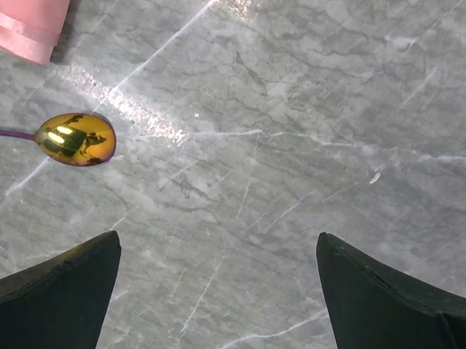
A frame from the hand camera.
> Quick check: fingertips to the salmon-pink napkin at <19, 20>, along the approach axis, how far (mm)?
To be level with the salmon-pink napkin at <19, 20>, the gripper must still advance 149mm.
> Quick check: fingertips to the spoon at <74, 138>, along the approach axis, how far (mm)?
To be level with the spoon at <74, 138>, the gripper must still advance 112mm.
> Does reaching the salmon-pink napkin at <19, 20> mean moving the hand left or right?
In this image, the salmon-pink napkin at <19, 20> sits on the gripper's left.
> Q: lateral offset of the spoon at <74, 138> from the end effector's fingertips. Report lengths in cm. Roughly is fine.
The arm's lateral step to align the jaws with the spoon at <74, 138> is 11cm to the left.
